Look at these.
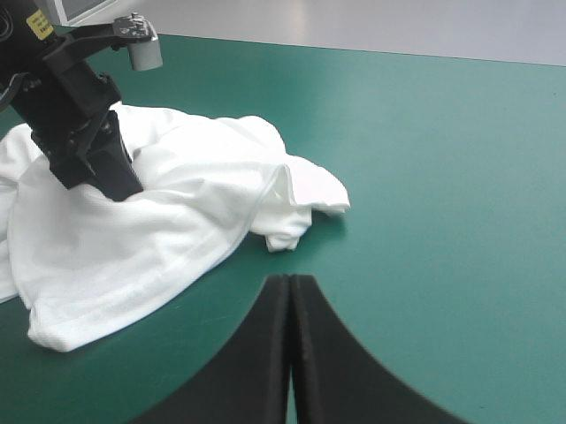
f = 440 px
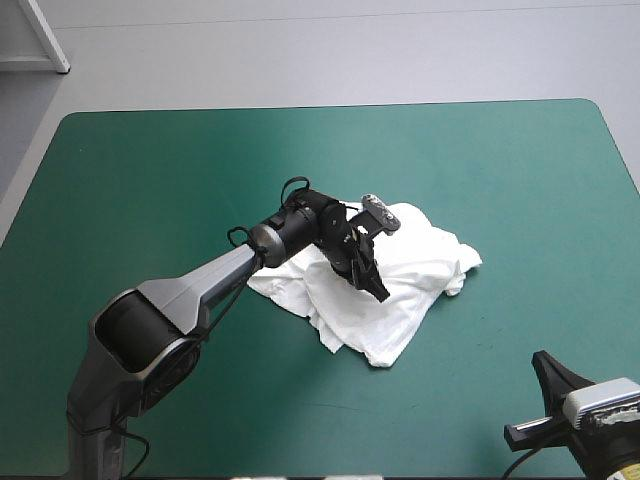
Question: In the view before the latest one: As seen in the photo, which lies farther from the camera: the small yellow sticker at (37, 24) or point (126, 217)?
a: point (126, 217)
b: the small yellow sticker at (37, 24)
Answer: a: point (126, 217)

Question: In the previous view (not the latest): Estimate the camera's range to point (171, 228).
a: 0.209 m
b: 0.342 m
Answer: b: 0.342 m

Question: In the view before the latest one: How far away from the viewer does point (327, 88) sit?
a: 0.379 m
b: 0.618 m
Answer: b: 0.618 m

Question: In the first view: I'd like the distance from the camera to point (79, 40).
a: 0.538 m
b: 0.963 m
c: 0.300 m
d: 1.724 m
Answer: c: 0.300 m

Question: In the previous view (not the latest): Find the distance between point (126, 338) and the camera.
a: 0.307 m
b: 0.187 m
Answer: a: 0.307 m

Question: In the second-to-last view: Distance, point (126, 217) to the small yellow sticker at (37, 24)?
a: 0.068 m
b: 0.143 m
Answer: b: 0.143 m

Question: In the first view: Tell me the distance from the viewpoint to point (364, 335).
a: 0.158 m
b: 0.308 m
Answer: b: 0.308 m

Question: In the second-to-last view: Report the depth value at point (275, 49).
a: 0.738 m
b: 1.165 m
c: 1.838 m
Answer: a: 0.738 m

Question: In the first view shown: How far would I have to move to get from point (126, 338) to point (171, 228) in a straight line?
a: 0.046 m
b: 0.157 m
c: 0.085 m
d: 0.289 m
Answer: c: 0.085 m

